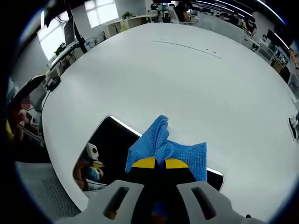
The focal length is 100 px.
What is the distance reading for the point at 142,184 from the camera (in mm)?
58

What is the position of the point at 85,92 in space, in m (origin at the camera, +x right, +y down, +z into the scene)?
(-0.194, -0.059, 0.223)

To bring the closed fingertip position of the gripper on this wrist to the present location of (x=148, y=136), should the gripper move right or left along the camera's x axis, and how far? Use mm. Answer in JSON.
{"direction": "left", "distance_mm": 18}

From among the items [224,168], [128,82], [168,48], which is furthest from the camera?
[168,48]

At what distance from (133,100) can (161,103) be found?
2.19 inches

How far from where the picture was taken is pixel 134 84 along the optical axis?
21.0 centimetres

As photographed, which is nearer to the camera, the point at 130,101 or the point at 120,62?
the point at 130,101

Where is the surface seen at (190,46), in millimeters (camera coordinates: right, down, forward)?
(144, -267, 309)

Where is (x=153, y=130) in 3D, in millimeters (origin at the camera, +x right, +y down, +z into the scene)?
(-1, 23, 123)

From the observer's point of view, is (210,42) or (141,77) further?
(210,42)

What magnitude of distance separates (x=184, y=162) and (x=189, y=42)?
45.4 centimetres

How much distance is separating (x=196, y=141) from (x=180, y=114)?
2.07 inches

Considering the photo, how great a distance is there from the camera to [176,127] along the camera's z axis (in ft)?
0.50

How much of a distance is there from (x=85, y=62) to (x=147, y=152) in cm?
50.8

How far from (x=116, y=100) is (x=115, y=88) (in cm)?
3.8

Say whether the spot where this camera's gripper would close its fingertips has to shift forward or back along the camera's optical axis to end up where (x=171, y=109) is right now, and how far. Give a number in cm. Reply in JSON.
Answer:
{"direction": "forward", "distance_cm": 4.1}

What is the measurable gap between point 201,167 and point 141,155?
2.95 inches

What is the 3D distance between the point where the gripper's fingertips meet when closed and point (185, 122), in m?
0.06

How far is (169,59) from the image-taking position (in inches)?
10.08

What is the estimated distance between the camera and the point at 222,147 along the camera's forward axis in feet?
0.41

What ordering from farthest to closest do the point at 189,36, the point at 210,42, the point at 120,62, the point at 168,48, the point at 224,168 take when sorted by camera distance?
the point at 189,36 > the point at 210,42 > the point at 168,48 > the point at 120,62 > the point at 224,168

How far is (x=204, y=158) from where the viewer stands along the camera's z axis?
9.2 cm

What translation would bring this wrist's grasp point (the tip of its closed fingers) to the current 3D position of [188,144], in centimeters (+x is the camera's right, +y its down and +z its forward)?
(4.0, -0.8, 0.7)

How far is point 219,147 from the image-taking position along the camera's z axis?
0.411 ft

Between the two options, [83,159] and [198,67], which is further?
[198,67]

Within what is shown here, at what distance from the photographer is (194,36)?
397 mm

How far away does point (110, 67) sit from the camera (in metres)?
0.27
